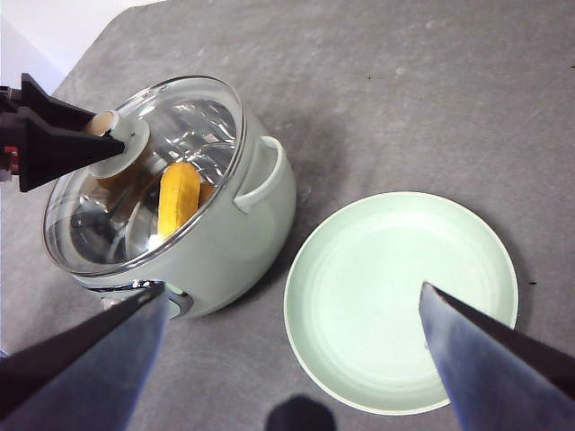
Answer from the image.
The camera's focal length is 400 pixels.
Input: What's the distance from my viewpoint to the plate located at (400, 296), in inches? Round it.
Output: 14 in
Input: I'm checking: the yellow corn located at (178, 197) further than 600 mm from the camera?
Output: No
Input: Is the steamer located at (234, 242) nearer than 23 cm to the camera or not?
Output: No
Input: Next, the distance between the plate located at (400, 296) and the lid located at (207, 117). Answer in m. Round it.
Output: 0.28 m
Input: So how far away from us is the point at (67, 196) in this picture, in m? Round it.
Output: 0.43 m
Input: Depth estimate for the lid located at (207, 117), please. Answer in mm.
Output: 453 mm
